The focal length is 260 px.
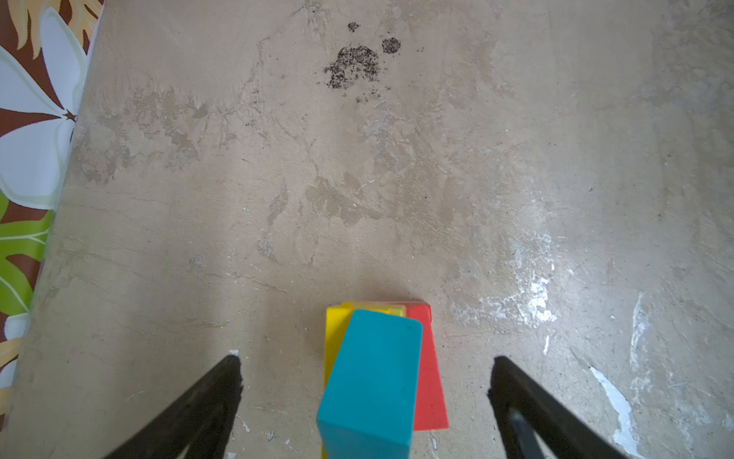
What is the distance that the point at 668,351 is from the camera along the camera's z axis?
178 millimetres

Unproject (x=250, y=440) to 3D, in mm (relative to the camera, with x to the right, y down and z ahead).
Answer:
(-92, 159, 205)

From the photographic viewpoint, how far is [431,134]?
23.5cm

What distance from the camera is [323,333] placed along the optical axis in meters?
0.213

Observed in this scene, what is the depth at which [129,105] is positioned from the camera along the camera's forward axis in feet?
0.985

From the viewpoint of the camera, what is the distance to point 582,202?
0.673ft

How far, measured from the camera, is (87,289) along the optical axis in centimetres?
25.8

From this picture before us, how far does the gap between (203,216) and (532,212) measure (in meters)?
0.298

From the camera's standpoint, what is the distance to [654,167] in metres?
0.203

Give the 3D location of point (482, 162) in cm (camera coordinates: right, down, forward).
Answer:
(10.1, -5.2, 22.3)

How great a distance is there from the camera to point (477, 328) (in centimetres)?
19.8

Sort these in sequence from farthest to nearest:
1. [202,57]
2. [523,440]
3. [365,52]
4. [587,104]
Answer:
[202,57], [365,52], [587,104], [523,440]

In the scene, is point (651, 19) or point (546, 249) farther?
point (651, 19)

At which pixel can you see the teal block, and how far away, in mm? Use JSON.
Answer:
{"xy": [373, 382], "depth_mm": 90}

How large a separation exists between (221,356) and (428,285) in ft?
0.610

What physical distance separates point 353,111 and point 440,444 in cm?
26.9

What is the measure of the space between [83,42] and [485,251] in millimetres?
550

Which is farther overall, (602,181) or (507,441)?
(602,181)
